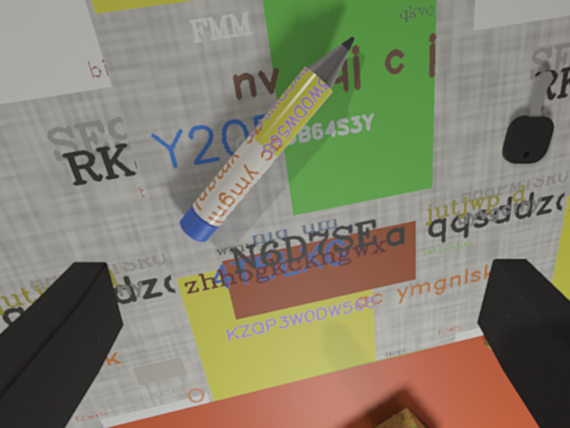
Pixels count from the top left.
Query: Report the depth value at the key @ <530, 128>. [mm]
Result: 222 millimetres
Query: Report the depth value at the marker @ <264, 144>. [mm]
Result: 189 millimetres
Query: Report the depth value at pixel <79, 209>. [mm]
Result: 204 millimetres
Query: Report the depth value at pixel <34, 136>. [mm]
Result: 187 millimetres
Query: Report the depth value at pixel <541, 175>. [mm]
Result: 240 millimetres
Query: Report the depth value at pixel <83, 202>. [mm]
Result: 203 millimetres
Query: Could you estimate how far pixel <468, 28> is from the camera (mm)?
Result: 198 millimetres
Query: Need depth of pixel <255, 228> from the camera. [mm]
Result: 224 millimetres
